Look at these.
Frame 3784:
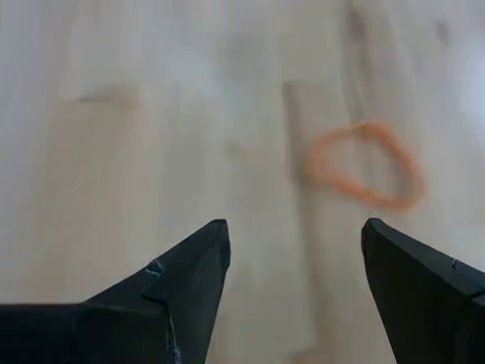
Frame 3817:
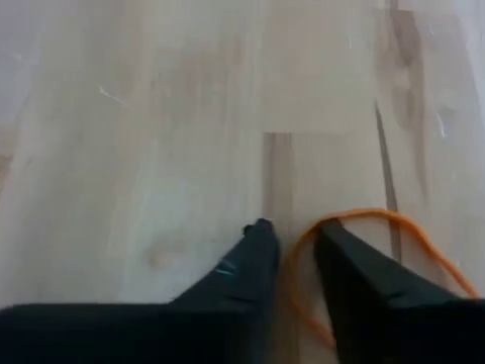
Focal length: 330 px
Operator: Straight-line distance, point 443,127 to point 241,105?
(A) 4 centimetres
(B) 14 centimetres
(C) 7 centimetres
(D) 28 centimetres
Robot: (C)
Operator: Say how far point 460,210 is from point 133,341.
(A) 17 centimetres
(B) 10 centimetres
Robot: (B)
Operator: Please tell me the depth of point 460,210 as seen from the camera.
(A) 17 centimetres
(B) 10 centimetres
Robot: (B)
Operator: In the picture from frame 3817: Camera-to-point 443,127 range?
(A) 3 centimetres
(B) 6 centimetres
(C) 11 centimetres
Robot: (C)
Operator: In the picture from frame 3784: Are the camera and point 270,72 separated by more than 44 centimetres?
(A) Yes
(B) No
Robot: (B)
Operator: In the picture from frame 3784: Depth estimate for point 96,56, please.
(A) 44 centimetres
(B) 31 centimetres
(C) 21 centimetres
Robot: (C)
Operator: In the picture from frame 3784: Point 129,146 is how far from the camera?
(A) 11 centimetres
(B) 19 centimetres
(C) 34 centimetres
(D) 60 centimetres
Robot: (B)
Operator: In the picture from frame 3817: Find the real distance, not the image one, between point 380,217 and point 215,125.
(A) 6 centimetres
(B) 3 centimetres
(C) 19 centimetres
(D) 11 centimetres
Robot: (A)
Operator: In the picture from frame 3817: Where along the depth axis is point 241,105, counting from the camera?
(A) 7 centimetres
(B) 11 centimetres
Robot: (B)
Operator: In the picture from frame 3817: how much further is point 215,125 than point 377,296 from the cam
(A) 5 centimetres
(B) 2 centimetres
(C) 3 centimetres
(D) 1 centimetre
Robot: (A)
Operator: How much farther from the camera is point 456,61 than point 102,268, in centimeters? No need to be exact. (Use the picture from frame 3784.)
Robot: 6 centimetres
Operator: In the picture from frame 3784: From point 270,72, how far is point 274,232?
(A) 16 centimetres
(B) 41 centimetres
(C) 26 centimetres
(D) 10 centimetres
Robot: (D)
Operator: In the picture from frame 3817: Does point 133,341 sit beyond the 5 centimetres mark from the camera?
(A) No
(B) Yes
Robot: (A)
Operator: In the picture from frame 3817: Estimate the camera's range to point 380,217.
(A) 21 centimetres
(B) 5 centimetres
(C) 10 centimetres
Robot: (C)
